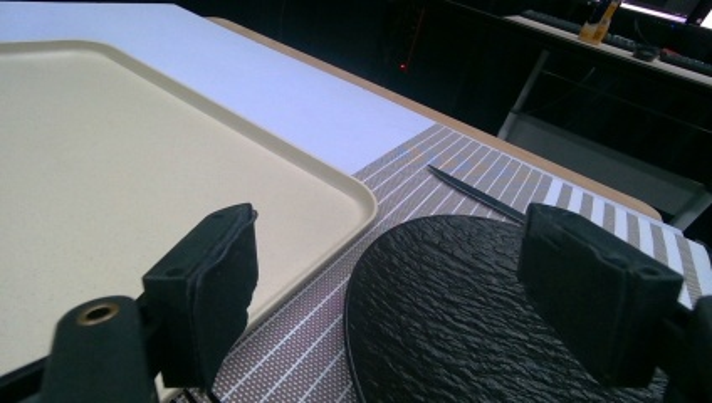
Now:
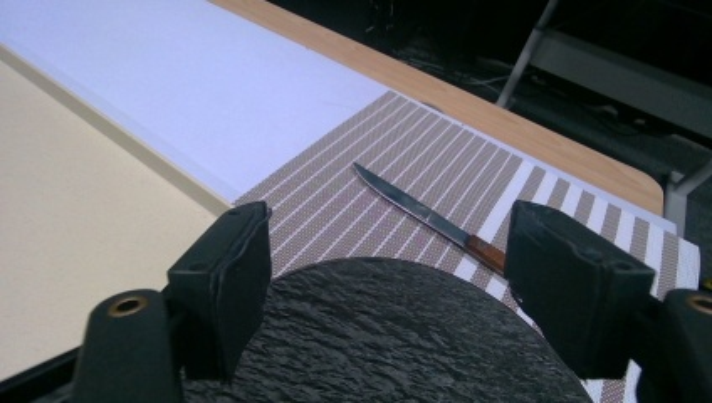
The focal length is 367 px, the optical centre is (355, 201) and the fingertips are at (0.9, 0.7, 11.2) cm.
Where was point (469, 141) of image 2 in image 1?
[508, 162]
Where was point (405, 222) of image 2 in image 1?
[479, 206]
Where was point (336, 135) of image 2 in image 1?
[409, 145]
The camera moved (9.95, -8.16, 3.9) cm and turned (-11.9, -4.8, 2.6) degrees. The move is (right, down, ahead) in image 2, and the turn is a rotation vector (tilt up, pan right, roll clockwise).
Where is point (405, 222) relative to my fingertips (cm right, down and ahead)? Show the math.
Same point in image 1: (479, 206)
Lens distortion: small
With the camera's turn undone = (479, 206) rotated by (11.9, 4.8, -2.6) degrees = (516, 121)
Shift in x = 516 - 405 = 111 px
Pixels from centre = 516 - 355 = 161 px
Depth = (focal length * move right - pixels from centre * move ahead) / shift = (367 * 9.95 - 161 * 3.9) / 111 = (3651.65 - 627.9) / 111 = 3023.75 / 111 = 27.2 cm
Right of the camera = (x - centre x) * depth / focal length = (405 - 355) * 27.2 / 367 = 3.7 cm
Down from the camera = (y - centre y) * depth / focal length = (222 - 201) * 27.2 / 367 = 1.6 cm
Offset = (right, down, depth) - fingertips = (3.7, 1.6, 27.2) - (0.9, 0.7, 11.2) = (2.8, 0.9, 16.0) cm
Between the fingers? no
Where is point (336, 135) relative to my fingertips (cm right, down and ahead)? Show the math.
Same point in image 1: (409, 145)
Lens distortion: small
With the camera's turn undone = (409, 145) rotated by (11.9, 4.8, -2.6) degrees = (440, 58)
Shift in x = 440 - 336 = 104 px
Pixels from centre = 440 - 355 = 85 px
Depth = (focal length * move right - pixels from centre * move ahead) / shift = (367 * 9.95 - 85 * 3.9) / 104 = (3651.65 - 331.5) / 104 = 3320.15 / 104 = 31.9 cm
Right of the camera = (x - centre x) * depth / focal length = (336 - 355) * 31.9 / 367 = -1.7 cm
Down from the camera = (y - centre y) * depth / focal length = (135 - 201) * 31.9 / 367 = -5.7 cm
Offset = (right, down, depth) - fingertips = (-1.7, -5.7, 31.9) - (0.9, 0.7, 11.2) = (-2.6, -6.4, 20.7) cm
Between the fingers? no
